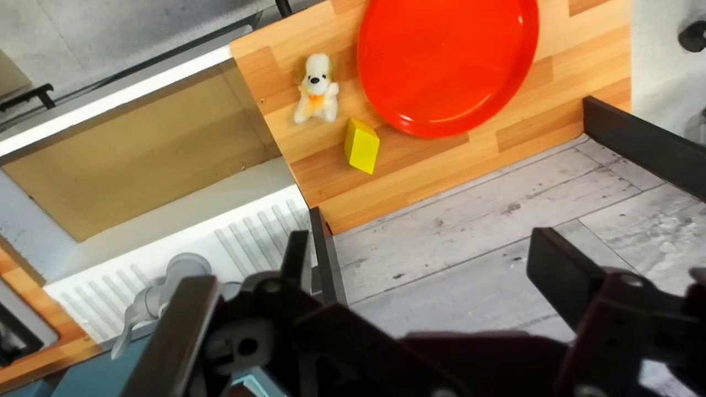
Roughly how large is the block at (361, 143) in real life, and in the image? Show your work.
Actual span ≈ 4.2 cm
Edges: (356, 167), (366, 124)
Span in pixels = √((366 − 356)² + (167 − 124)²) = 44 px
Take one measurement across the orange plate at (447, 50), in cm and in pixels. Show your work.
Actual span ≈ 16.8 cm
Edges: (358, 68), (529, 68)
Span in pixels = 529 − 358 = 171 px
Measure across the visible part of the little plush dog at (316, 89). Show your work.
Actual span ≈ 5.8 cm
Edges: (315, 116), (319, 53)
Span in pixels = √((319 − 315)² + (116 − 53)²) = 63 px
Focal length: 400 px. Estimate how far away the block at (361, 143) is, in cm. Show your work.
Distance = focal length × actual span ÷ span in pixels = 400 × 4.2 ÷ 44 = 38.2 cm
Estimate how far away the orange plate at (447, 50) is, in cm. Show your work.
Distance = focal length × actual span ÷ span in pixels = 400 × 16.8 ÷ 171 = 39.3 cm
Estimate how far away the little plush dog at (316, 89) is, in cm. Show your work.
Distance = focal length × actual span ÷ span in pixels = 400 × 5.8 ÷ 63 = 36.8 cm
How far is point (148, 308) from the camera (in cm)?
47.4
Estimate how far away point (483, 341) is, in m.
0.09
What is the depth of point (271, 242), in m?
0.52
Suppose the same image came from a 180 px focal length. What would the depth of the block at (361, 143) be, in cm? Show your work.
Distance = focal length × actual span ÷ span in pixels = 180 × 4.2 ÷ 44 = 17.2 cm
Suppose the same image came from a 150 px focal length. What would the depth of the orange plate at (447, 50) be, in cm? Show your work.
Distance = focal length × actual span ÷ span in pixels = 150 × 16.8 ÷ 171 = 14.7 cm
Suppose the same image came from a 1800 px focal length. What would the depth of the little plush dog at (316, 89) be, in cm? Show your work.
Distance = focal length × actual span ÷ span in pixels = 1800 × 5.8 ÷ 63 = 165.7 cm
